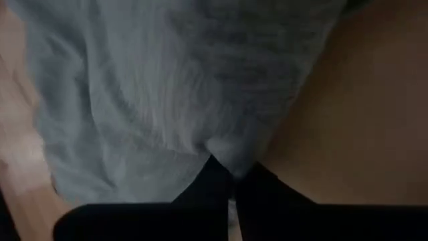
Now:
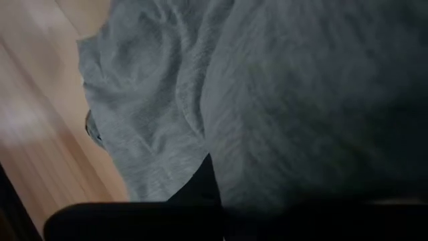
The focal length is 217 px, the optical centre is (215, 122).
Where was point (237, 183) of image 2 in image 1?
moved
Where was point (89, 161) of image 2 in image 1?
hidden
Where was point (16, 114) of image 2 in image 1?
[25, 164]
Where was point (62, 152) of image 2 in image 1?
hidden
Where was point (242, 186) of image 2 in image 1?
moved
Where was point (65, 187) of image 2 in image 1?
out of view
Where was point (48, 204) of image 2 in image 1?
out of view
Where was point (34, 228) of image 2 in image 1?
out of view
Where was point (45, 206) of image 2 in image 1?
out of view
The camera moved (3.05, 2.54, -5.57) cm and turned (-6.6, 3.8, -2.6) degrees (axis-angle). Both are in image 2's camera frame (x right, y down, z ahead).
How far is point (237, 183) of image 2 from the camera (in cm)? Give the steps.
Same point in image 1: it moved, so can't triangulate
Estimated depth ≈ 6.4 cm
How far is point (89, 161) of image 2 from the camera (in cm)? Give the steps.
Same point in image 1: hidden, so can't triangulate
Estimated depth ≈ 25.8 cm
